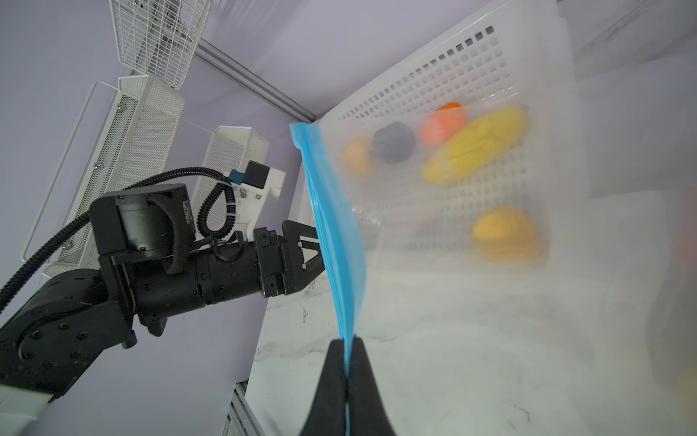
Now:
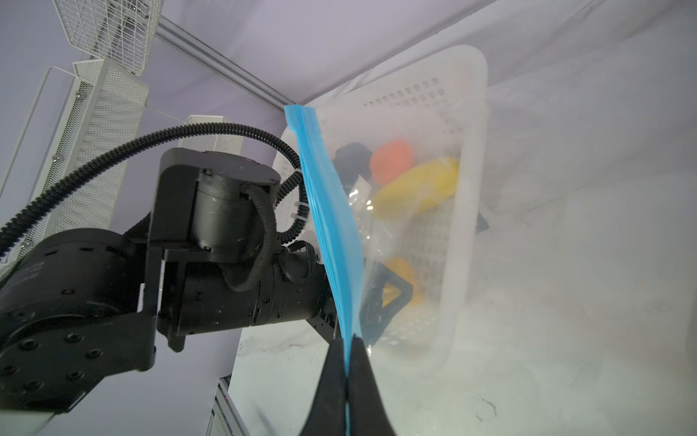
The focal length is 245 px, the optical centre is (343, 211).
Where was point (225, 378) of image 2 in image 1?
[242, 384]
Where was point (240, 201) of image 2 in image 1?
moved
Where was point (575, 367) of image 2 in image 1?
[611, 373]
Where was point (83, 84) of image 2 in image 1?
[125, 97]
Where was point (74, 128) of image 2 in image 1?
[114, 137]
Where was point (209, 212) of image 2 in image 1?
moved
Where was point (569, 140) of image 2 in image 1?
[597, 152]
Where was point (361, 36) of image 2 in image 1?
[384, 53]
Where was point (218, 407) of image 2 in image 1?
[234, 412]
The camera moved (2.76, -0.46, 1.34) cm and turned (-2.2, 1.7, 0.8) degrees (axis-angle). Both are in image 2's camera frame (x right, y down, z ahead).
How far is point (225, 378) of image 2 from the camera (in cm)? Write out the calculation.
In image 1: (242, 384)
Lens distortion: small, but non-square pixels can throw off triangulation
Estimated depth ≈ 63.5 cm
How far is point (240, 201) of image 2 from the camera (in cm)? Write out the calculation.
In image 1: it moved, so can't triangulate
Estimated depth ≈ 14.0 cm
